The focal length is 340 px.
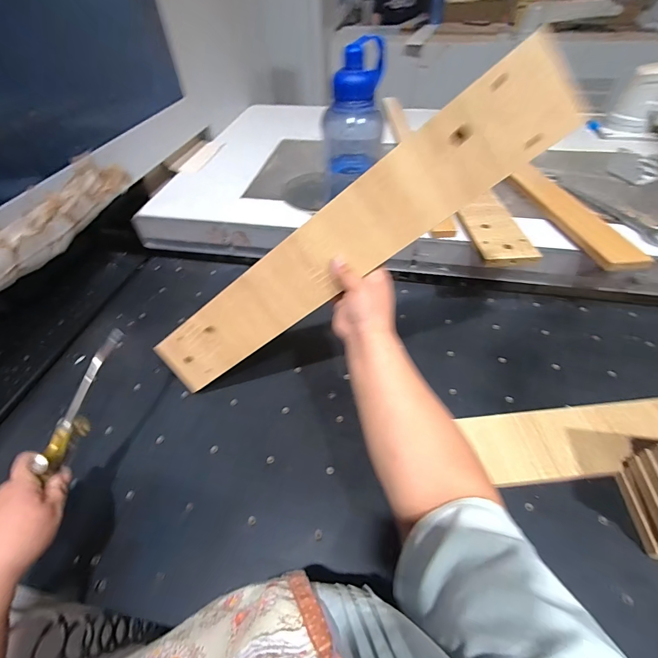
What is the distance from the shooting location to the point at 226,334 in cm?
47.5

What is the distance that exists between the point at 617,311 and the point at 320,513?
65.1cm

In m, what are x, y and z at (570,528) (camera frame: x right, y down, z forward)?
(0.285, 0.235, 0.404)

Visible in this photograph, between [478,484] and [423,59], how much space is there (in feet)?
7.723

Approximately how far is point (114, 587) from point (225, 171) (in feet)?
2.564

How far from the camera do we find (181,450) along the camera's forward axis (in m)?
0.477

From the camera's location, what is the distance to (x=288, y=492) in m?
0.439

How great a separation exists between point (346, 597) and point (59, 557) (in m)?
0.368

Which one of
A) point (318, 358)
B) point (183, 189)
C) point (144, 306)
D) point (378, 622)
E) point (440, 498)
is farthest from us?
point (183, 189)

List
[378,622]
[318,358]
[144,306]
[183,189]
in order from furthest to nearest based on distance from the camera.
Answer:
[183,189] → [144,306] → [318,358] → [378,622]

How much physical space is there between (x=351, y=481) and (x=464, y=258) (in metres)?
0.439

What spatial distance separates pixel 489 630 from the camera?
191 millimetres

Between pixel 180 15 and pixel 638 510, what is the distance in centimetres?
116.9

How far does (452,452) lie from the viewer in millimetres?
320

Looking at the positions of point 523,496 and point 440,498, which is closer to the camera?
point 440,498

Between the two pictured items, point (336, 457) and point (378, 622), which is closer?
point (378, 622)

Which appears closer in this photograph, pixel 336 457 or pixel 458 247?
pixel 336 457

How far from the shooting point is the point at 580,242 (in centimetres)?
57.7

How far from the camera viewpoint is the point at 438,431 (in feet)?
1.076

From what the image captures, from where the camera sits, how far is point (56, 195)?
1.766 feet

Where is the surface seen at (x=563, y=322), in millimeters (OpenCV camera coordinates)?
(425, -12, 620)

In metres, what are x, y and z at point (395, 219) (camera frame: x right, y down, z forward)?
(0.071, -0.117, 0.367)

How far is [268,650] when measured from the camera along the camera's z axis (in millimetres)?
197
